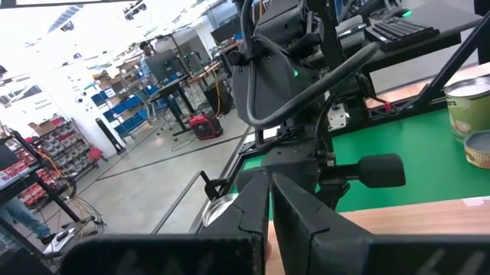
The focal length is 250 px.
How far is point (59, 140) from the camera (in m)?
5.361
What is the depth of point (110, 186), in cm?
422.1
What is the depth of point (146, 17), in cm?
539.0
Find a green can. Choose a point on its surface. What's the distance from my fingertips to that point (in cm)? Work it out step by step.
Where the fingertips would meet: at (270, 183), depth ~ 11.0 cm
Green can: at (467, 92), depth ~ 41.5 cm
Ahead = object depth - fingertip depth = 41.5 - 11.0 = 30.5 cm
Right of the fingertips ~ 36.3 cm
Down from the fingertips ~ -9.9 cm
Total distance = sqrt(ahead**2 + right**2 + down**2) = sqrt(30.5**2 + 36.3**2 + (-9.9)**2) = 48.4 cm
